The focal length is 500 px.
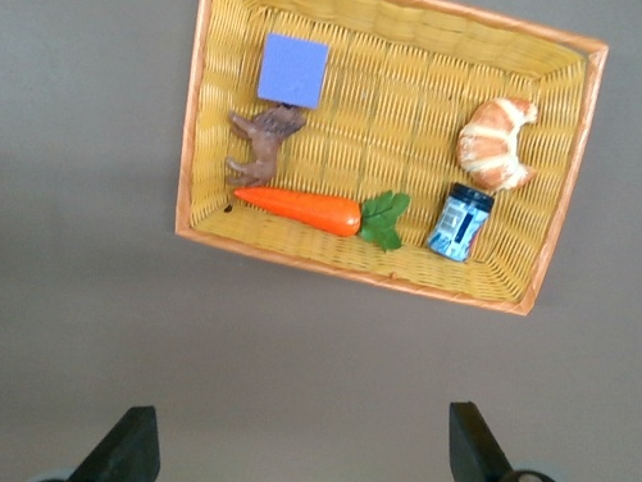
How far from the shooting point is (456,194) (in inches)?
20.67

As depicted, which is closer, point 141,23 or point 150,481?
point 150,481

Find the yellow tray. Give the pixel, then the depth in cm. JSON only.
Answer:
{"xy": [189, 112], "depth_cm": 48.5}

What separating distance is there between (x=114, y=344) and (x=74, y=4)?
0.395m

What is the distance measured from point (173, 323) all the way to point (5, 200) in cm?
24.2

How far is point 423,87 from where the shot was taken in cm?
52.9

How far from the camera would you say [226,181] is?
1.823 feet

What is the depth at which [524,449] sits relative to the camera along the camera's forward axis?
0.637 meters

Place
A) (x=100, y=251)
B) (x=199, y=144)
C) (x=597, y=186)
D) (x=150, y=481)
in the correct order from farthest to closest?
(x=100, y=251) → (x=597, y=186) → (x=199, y=144) → (x=150, y=481)

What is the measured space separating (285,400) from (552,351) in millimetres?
339

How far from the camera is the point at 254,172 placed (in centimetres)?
53.8

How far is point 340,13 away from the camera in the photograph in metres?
0.492

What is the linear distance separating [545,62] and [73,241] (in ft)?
1.846

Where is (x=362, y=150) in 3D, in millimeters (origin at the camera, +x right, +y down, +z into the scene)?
(46, -101, 549)

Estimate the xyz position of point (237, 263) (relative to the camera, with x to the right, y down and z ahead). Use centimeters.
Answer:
(-9.8, 2.6, 59.4)

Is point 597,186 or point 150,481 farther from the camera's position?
point 597,186

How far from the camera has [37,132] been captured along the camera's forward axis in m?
0.568

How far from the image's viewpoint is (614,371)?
603 mm
